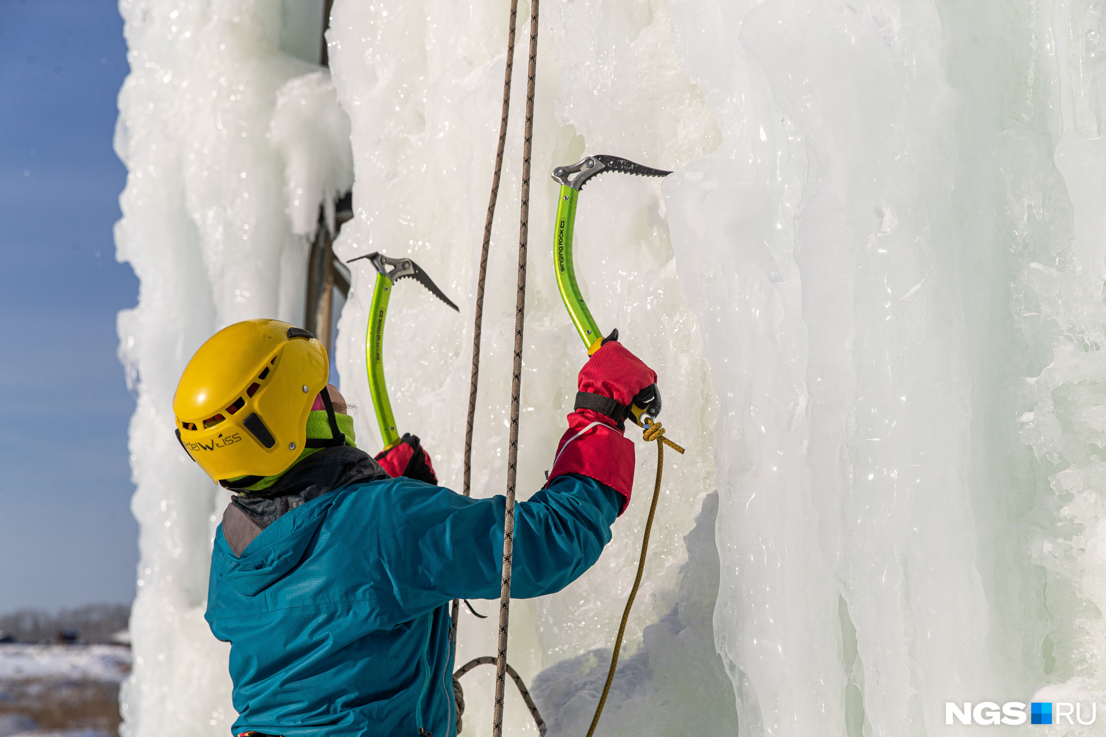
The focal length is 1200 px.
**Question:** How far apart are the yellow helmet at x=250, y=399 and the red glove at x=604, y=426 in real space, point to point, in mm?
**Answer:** 574

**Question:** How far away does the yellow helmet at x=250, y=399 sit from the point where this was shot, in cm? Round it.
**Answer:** 190

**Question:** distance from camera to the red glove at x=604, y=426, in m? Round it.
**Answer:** 2.00

